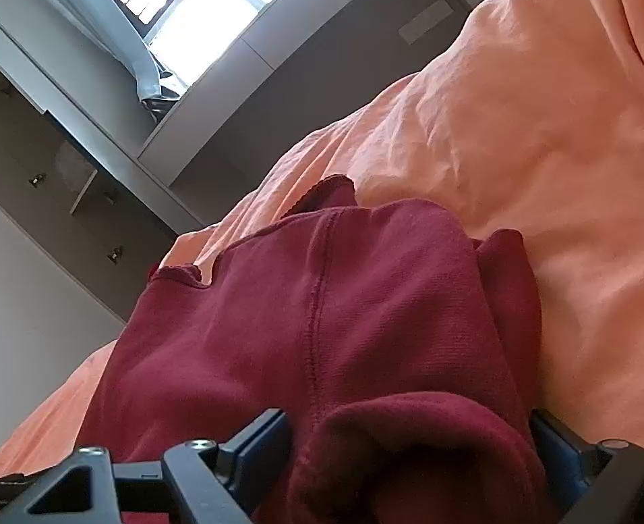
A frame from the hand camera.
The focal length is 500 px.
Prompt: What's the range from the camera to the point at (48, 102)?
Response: 1.77 m

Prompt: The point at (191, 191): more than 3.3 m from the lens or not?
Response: no

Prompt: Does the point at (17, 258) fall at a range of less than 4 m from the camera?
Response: yes

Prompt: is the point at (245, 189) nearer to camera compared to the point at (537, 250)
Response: no

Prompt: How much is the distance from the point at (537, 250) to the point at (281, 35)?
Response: 1.70 m

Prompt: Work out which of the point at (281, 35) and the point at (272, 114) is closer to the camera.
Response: the point at (281, 35)

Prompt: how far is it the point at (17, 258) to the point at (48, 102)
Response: 0.68 m

